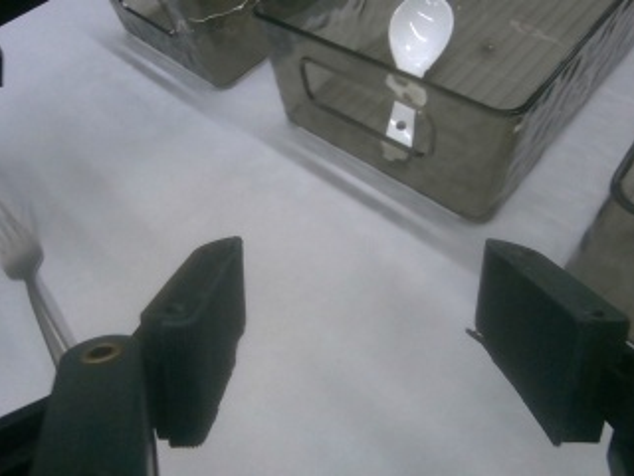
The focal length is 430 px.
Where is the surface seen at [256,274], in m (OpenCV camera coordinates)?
(-0.032, 0.020, 0.230)

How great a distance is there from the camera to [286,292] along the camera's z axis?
0.221 m

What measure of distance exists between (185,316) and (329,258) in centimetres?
16.1

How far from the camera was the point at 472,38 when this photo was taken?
0.302m

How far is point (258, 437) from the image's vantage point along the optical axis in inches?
7.31

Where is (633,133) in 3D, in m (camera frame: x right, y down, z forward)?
(0.178, -0.059, 0.238)

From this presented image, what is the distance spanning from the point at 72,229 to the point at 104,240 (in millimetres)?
27

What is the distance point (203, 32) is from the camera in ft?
0.918

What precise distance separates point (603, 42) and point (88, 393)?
0.250 meters

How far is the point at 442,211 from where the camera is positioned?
23.1 cm

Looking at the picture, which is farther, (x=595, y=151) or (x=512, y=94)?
(x=512, y=94)

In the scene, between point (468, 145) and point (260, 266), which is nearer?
point (468, 145)

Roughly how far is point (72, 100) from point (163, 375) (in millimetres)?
348

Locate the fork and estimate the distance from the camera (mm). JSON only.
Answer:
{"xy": [14, 248], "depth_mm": 265}

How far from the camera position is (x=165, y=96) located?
12.78 inches

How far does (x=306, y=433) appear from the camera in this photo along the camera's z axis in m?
0.184

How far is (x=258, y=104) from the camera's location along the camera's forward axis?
30.2 centimetres

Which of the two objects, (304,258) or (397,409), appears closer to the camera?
(397,409)
